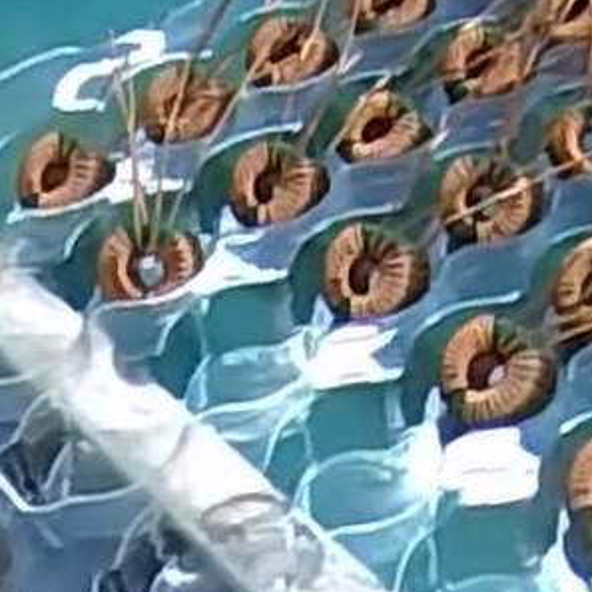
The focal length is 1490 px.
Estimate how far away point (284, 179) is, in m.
0.330
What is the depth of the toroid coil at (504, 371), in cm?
28.6
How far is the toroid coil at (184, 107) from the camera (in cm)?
35.5
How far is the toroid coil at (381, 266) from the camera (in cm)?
31.0
